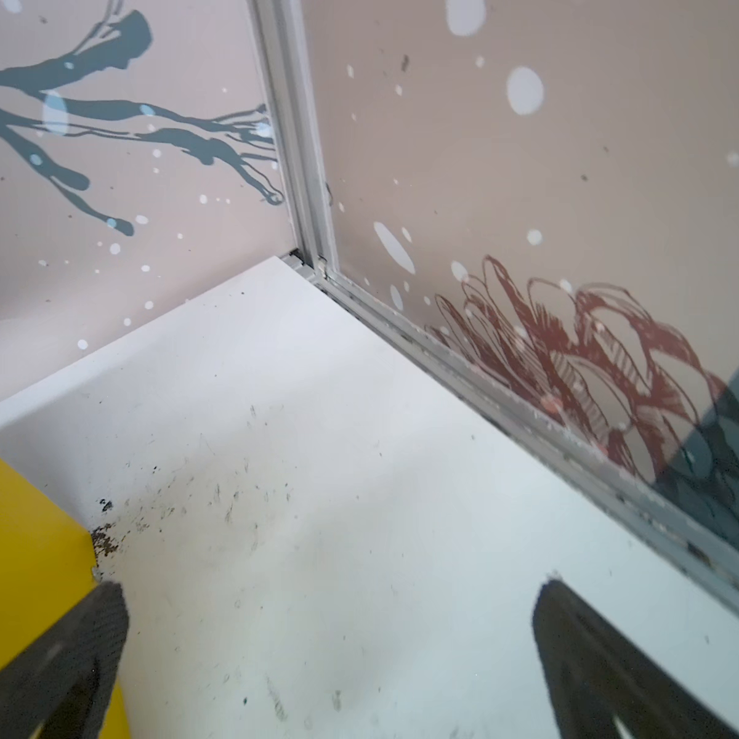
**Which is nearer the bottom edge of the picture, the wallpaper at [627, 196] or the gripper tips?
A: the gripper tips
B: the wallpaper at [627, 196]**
A

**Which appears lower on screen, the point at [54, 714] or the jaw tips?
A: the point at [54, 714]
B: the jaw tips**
A

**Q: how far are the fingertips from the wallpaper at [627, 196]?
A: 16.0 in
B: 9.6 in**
B

